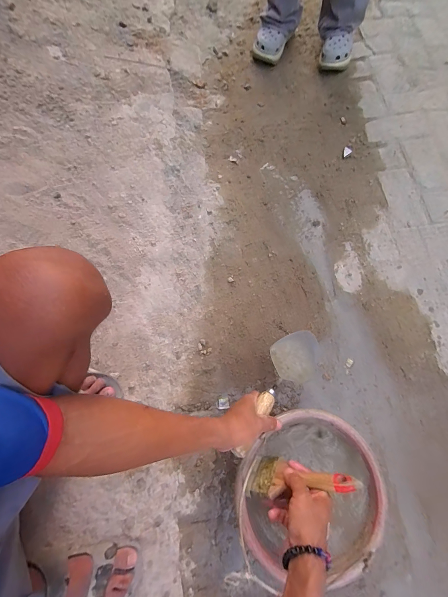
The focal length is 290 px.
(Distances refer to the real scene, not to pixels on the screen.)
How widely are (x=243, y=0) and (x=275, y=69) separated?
552mm

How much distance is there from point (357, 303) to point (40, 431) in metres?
0.749

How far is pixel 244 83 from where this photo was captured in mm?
1145

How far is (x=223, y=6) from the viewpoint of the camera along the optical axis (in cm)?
134.1

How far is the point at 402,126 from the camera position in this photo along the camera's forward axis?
3.374 ft

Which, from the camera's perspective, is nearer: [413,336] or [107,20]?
[413,336]

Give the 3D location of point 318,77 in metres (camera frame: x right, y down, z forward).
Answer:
(0.385, -0.901, 1.172)

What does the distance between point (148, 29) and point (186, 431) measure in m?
1.424

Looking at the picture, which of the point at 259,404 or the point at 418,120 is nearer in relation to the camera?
the point at 259,404

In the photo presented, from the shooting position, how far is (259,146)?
1010 millimetres

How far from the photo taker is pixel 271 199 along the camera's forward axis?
91.1 cm

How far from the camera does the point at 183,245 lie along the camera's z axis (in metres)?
0.777

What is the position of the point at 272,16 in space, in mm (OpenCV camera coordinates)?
(196, -1136, 1155)

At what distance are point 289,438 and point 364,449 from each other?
13.1 centimetres

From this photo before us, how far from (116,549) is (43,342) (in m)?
0.474

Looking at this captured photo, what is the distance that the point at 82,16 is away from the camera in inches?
40.99

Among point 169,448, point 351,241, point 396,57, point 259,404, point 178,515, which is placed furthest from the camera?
point 396,57

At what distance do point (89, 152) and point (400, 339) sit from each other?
992 mm

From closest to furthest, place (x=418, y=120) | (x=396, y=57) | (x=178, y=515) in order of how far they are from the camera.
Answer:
(x=178, y=515) < (x=418, y=120) < (x=396, y=57)

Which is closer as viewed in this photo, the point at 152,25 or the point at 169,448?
the point at 169,448

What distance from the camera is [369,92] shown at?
1108mm

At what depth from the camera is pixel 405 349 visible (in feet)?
2.392

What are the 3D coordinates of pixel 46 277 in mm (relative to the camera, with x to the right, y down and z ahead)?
(-149, -18, 241)
